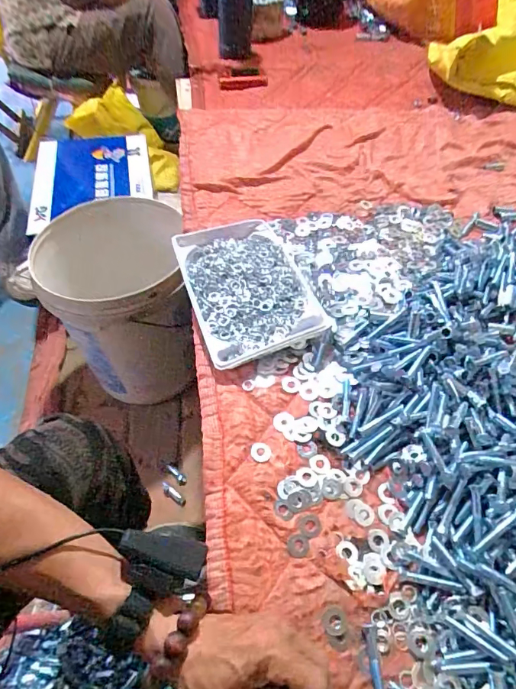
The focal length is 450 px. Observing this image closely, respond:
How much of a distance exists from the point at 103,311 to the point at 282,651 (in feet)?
1.834

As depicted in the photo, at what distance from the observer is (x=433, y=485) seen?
17.59 inches

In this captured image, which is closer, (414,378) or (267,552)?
(267,552)

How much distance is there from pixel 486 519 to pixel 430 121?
71.3 cm

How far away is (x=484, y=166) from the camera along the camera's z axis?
2.529 feet

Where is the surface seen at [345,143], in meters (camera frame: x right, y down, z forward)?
(0.154, -0.353, 0.783)

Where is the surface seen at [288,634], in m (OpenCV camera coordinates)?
(0.024, 0.229, 0.352)

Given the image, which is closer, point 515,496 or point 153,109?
point 515,496

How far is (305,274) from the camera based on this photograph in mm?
609

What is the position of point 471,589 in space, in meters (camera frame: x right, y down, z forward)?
(0.188, 0.215, 0.392)

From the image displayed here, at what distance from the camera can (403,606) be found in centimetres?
40.3

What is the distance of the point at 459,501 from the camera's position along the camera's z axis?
0.430 metres

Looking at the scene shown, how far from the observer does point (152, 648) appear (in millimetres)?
335

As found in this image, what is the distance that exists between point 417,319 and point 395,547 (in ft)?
0.832

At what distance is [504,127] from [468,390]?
0.596 m

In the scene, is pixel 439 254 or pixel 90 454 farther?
pixel 439 254

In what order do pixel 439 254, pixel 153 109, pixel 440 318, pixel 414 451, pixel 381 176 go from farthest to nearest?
pixel 153 109
pixel 381 176
pixel 439 254
pixel 440 318
pixel 414 451

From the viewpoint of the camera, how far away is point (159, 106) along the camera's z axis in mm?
1187

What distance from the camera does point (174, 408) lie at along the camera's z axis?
3.312 feet

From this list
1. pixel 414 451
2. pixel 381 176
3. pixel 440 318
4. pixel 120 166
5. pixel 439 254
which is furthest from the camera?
pixel 120 166

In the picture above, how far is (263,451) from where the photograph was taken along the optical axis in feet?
1.594

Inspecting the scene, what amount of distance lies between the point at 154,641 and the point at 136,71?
125.2 cm

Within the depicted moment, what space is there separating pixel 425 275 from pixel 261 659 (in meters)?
0.469
